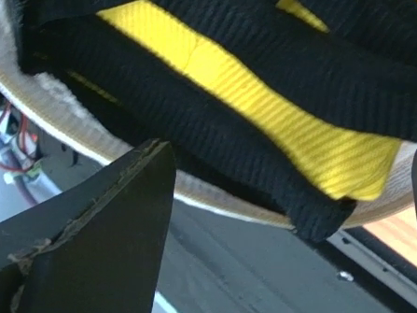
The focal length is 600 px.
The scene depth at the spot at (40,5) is 0.17 m.
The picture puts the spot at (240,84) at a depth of 0.15 m.
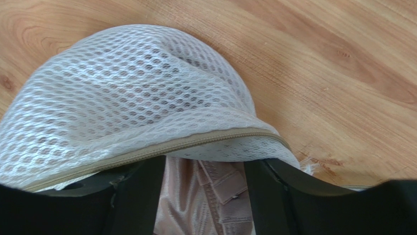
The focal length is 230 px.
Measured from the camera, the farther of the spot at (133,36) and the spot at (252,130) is the spot at (133,36).
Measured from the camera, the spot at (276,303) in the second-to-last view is 0.31 m away.
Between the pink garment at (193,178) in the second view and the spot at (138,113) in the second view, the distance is 0.07 m.
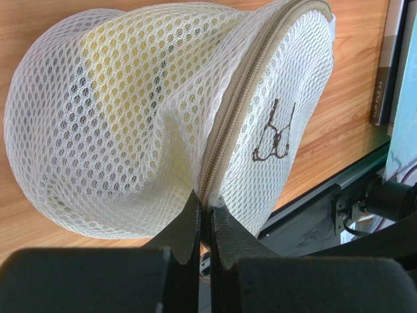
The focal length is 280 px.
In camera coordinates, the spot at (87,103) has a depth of 0.14 m.
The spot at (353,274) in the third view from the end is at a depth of 0.26 m.
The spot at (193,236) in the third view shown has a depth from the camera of 0.09 m.
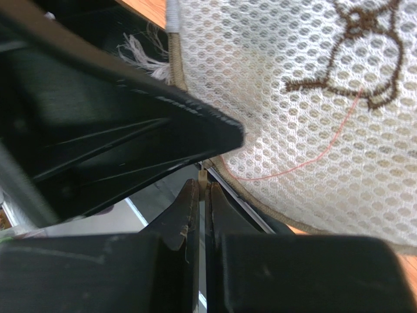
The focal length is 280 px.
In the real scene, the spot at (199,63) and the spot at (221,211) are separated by 0.07 m, point to point.
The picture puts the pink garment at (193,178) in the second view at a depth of 0.15 m.
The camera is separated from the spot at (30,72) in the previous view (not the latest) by 0.14 m.
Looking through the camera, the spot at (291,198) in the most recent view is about 0.12 m away.
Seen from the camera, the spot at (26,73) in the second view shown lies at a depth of 0.18 m.
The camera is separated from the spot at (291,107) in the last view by 0.11 m.
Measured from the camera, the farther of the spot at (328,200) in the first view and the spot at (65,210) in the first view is the spot at (328,200) in the first view.
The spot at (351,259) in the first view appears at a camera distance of 0.26 m.
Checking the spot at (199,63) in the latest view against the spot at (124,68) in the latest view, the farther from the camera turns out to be the spot at (199,63) in the latest view.
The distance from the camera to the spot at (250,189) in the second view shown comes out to 0.13 m.
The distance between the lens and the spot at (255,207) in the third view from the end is 0.11 m.
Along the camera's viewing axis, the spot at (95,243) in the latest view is 0.03 m out.
